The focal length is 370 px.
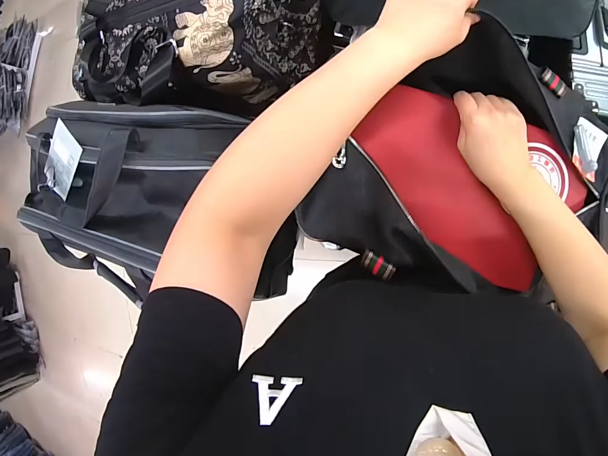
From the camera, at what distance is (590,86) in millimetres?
494

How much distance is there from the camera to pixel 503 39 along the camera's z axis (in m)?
0.288

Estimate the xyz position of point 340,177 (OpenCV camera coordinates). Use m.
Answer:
(0.039, -0.055, 0.393)

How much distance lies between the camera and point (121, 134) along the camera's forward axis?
14.91 inches

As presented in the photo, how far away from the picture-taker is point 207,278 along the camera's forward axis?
9.12 inches

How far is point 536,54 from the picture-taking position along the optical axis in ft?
1.806

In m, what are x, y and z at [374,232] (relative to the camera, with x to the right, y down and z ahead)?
(0.075, 0.005, 0.386)

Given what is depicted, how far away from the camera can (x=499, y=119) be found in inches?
11.98

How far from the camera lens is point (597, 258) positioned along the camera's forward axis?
25.5 centimetres

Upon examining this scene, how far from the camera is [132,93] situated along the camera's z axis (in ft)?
1.654

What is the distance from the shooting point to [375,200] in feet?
1.237
